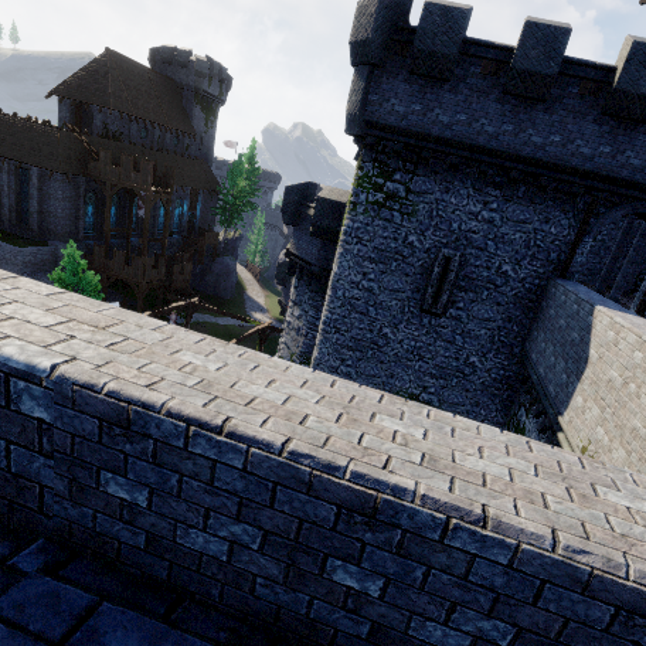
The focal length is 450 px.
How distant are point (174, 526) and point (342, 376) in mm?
16714

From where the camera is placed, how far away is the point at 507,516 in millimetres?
1739

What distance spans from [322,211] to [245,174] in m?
51.4

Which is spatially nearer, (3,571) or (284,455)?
(284,455)

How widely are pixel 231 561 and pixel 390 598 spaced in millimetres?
757

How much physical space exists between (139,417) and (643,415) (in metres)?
7.36

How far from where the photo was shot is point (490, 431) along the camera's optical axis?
2.47 m

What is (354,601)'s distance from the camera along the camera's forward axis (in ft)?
6.31

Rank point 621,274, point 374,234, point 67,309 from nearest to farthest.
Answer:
point 67,309
point 374,234
point 621,274

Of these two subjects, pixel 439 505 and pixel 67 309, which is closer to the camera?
pixel 439 505

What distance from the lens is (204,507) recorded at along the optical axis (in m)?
2.04

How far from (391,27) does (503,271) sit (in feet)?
28.2

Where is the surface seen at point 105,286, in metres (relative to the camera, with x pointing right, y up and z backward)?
(-20.10, 3.15, -43.70)

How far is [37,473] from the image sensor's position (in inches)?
90.0

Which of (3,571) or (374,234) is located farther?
(374,234)

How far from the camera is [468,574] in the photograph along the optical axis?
5.71 ft

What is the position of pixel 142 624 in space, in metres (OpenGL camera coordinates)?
(-0.84, -1.41, -2.03)

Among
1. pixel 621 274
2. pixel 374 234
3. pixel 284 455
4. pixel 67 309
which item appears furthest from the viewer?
pixel 621 274

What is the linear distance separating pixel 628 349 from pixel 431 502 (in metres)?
7.90

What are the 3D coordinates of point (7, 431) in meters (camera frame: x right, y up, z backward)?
(-1.55, -0.54, -2.27)

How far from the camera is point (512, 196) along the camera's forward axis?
15578 mm

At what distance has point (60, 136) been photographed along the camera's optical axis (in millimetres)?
40789

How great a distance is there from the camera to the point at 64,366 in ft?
7.10
